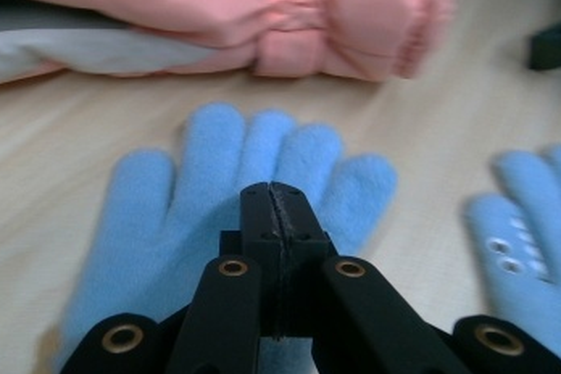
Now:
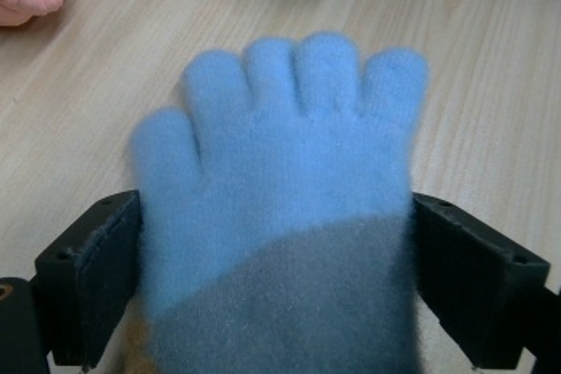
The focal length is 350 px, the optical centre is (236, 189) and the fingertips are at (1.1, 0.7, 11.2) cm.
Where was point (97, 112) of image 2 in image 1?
[424, 166]
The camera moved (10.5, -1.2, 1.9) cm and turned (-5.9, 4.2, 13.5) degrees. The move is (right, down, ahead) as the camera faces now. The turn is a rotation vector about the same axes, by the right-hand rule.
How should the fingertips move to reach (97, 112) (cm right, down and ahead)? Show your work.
Same point in image 1: (424, 166)
Lens distortion: small
With the camera's turn undone = (424, 166) rotated by (5.9, -4.2, -13.5) degrees = (381, 91)
Shift in x = 381 - 97 = 284 px
Pixels from centre = 381 - 236 = 145 px
Depth = (focal length * move right - pixels from centre * move ahead) / shift = (350 * 10.5 - 145 * 1.9) / 284 = (3675 - 275.5) / 284 = 3399.5 / 284 = 12.0 cm
Right of the camera = (x - centre x) * depth / focal length = (97 - 236) * 12.0 / 350 = -4.8 cm
Down from the camera = (y - centre y) * depth / focal length = (112 - 189) * 12.0 / 350 = -2.6 cm
Offset = (right, down, depth) - fingertips = (-4.8, -2.6, 12.0) - (1.1, 0.7, 11.2) = (-5.9, -3.3, 0.8) cm
Between the fingers? no
